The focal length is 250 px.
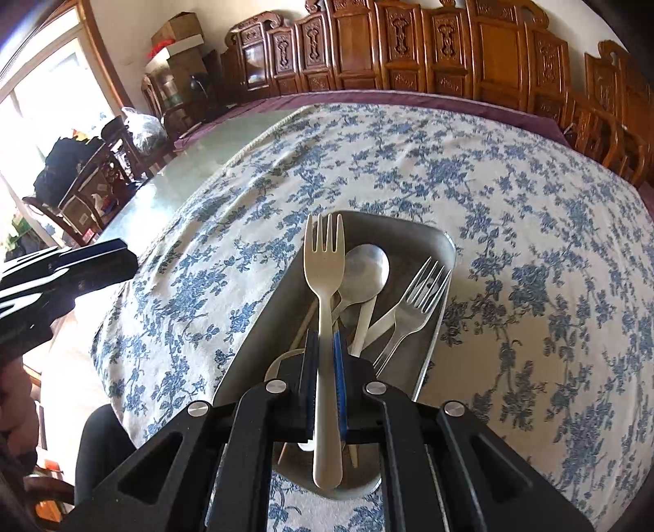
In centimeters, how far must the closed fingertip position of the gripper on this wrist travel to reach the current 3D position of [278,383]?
5.2

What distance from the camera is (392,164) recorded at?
34.5cm

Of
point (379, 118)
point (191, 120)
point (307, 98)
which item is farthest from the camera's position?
point (191, 120)

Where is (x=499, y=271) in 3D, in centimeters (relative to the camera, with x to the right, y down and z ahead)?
(17.6, -0.5, 21.2)

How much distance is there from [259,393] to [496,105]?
125.8cm

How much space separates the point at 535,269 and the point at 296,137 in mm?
496

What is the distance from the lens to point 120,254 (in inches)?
4.14

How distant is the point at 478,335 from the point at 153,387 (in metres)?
0.34

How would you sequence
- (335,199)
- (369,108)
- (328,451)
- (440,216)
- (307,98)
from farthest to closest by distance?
(307,98) → (369,108) → (335,199) → (440,216) → (328,451)

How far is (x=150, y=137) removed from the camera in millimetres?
1222

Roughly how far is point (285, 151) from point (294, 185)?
138 mm

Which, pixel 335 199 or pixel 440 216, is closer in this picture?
pixel 440 216

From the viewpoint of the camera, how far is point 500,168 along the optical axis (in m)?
0.30

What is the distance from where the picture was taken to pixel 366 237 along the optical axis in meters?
0.24

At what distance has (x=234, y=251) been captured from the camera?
0.31m

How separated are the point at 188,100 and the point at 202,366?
71.85 inches

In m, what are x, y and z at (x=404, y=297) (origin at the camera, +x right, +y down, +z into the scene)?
(0.061, 0.016, 0.190)

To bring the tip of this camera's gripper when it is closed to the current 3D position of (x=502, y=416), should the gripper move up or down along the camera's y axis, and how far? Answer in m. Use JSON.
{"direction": "down", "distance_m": 0.075}

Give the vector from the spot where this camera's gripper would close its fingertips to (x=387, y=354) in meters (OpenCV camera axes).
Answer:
(0.044, 0.020, 0.043)

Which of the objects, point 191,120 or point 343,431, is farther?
point 191,120

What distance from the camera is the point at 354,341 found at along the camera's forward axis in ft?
0.60

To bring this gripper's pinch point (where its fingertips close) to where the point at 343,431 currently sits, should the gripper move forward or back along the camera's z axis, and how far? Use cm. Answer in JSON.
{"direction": "back", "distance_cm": 6.2}

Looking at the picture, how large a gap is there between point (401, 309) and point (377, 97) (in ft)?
3.51

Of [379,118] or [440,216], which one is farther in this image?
[379,118]

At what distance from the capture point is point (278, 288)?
0.632ft

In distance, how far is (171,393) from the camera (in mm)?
210

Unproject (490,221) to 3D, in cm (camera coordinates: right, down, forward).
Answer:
(19.7, -6.6, 24.9)
